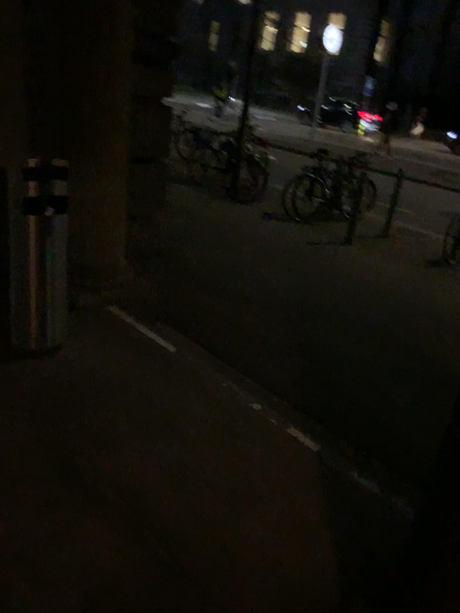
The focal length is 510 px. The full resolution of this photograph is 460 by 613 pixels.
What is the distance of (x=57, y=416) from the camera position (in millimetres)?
2318

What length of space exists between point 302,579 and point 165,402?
1.10 metres

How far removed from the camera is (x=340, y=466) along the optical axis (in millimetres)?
2271

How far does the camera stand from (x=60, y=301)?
2.67 metres

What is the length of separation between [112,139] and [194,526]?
90.5 inches

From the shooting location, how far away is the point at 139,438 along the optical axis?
2264 mm

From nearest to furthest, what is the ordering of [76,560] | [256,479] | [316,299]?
[76,560], [256,479], [316,299]

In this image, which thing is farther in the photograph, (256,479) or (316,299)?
(316,299)

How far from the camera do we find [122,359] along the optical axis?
2885mm

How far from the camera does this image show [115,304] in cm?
353

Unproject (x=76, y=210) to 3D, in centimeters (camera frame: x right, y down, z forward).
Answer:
(-102, -59, 338)

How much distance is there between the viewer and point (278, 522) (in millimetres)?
1926

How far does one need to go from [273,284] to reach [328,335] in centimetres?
101

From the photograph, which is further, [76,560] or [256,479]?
[256,479]

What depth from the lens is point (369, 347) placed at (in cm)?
389

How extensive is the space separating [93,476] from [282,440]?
88 centimetres

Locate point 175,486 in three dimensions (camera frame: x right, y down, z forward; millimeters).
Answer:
(-216, 743, 2021)

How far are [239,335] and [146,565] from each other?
221 cm

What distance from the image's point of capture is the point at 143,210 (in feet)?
16.0

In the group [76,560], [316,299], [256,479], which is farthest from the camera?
[316,299]

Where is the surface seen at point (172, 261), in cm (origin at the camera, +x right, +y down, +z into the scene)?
(-56, -38, 499)

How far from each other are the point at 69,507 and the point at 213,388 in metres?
1.06
